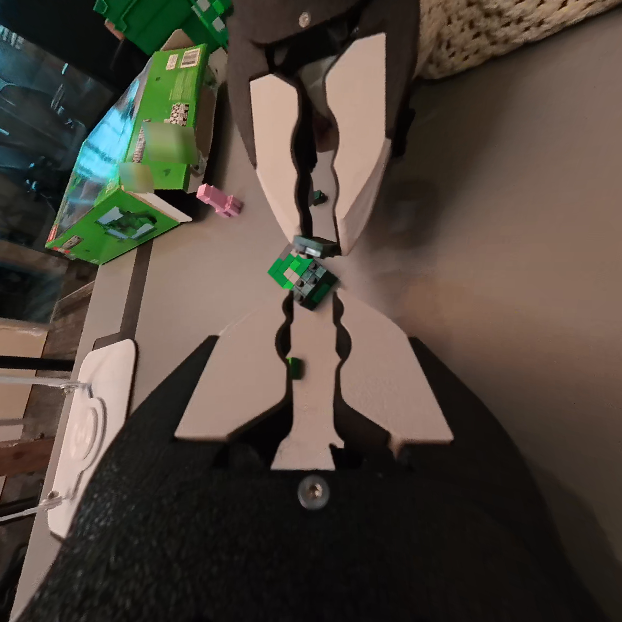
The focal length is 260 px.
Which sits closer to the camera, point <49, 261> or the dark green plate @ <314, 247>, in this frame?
dark green plate @ <314, 247>
